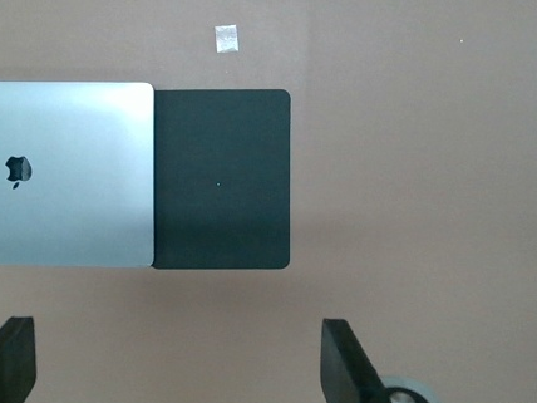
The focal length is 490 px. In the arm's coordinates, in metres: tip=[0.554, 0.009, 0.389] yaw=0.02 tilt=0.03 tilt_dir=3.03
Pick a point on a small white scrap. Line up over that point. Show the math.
Small white scrap: pixel (226, 34)
Spot straight below the gripper: (212, 172)
Gap right in the image ≈ 0.019 m
Gap up in the image ≈ 0.154 m
Image right, in the arm's axes = (cos(yaw), sin(yaw)) = (cos(0.02), sin(0.02)) = (1.000, 0.020)
Image up, in the arm's axes = (-sin(yaw), cos(yaw)) = (-0.020, 1.000)
Move = gap right × image right + gap up × image up = 0.019 × (1.000, 0.020) + 0.154 × (-0.020, 1.000) = (0.016, 0.154) m
Goal = tip + move = (0.554, 0.009) + (0.016, 0.154) = (0.570, 0.163) m
Distance to move = √(0.016² + 0.154²) = 0.155 m
Already lined up (within 0.02 m)? 0.155 ≥ 0.02, so no
